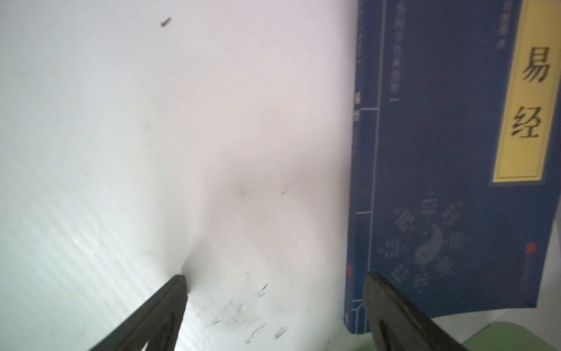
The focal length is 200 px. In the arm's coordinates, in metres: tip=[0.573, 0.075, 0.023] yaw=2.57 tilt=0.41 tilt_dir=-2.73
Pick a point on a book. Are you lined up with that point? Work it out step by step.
Book: pixel (456, 163)
Going straight down, the gripper lands at: (271, 268)
Offset right in the picture ≈ 0.102 m
Offset up in the picture ≈ 0.052 m
Picture right, in the arm's axes = (cos(yaw), sin(yaw)) = (cos(2.57), sin(2.57)) = (-0.841, 0.541)
Picture up, in the arm's axes = (-sin(yaw), cos(yaw)) = (-0.541, -0.841)
Move = offset right · picture right + offset up · picture up = 0.102 · (-0.841, 0.541) + 0.052 · (-0.541, -0.841) = (-0.114, 0.011) m
Target = tip + move = (0.573, 0.075) + (-0.114, 0.011) = (0.459, 0.086) m
Distance to move = √((-0.114)² + 0.011²) = 0.115 m
Lined up (within 0.02 m)? 0.115 ≥ 0.02, so no
